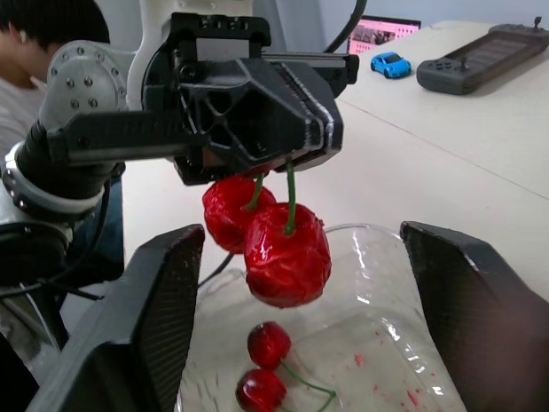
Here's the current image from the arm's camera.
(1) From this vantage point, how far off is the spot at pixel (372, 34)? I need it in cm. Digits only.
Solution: 96.4
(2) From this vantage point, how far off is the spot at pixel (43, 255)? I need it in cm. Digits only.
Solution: 25.9
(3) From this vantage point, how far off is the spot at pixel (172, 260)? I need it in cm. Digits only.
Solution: 7.3
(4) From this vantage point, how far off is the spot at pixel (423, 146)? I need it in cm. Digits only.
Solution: 41.8
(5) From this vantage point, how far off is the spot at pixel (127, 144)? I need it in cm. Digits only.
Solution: 12.2
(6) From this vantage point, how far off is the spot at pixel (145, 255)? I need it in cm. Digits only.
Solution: 7.4
